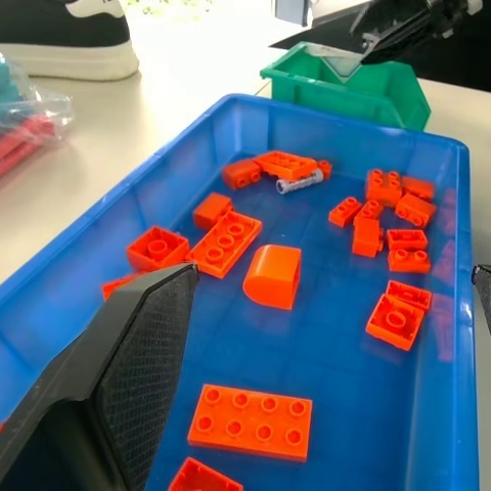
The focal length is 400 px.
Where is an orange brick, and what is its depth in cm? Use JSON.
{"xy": [249, 421], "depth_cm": 20.1}
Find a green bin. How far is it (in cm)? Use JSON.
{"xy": [321, 89], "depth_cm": 38.4}
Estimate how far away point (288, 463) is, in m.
0.199
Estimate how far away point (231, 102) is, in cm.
37.5
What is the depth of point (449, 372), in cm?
18.2
